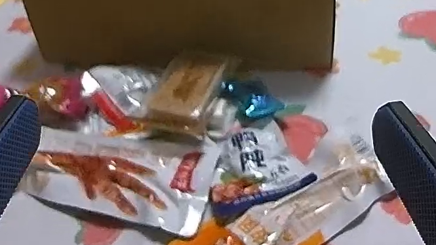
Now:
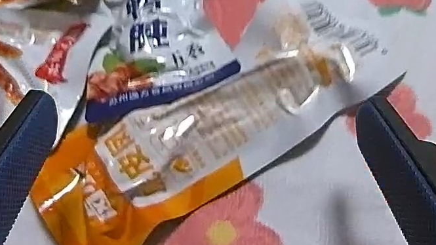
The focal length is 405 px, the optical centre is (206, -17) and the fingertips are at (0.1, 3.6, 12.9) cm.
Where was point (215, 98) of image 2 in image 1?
[304, 195]
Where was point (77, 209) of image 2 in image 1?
out of view
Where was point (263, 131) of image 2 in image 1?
[334, 212]
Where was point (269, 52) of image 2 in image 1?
[330, 167]
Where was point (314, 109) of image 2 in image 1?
[363, 198]
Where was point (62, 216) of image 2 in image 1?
out of view
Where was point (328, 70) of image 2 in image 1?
[370, 175]
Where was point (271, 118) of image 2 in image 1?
[338, 204]
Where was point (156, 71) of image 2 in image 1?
[261, 182]
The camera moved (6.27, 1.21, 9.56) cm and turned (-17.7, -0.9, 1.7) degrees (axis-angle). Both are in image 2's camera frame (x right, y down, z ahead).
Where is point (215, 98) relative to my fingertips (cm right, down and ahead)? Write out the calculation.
In image 1: (304, 195)
Lens distortion: too large to triangulate
Depth by eye ≈ 14.8 cm
Right of the camera = (x - centre x) · depth / focal length = (215 - 206) · 14.8 / 405 = 0.3 cm
Down from the camera = (y - centre y) · depth / focal length = (98 - (-17)) · 14.8 / 405 = 4.2 cm
Offset = (right, down, depth) - fingertips = (0.3, 4.2, 14.8) - (0.1, 3.6, 12.9) = (0.2, 0.6, 1.9) cm
Between the fingers? no
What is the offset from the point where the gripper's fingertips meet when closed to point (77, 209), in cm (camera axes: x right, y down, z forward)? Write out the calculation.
In image 1: out of view, so can't triangulate
Depth by eye ≈ 12.6 cm
Right of the camera ≈ -4.8 cm
Down from the camera ≈ 8.3 cm
Offset = (right, down, depth) - fingertips = (-4.8, 8.3, 12.6) - (0.1, 3.6, 12.9) = (-4.9, 4.7, -0.3) cm
Between the fingers? no
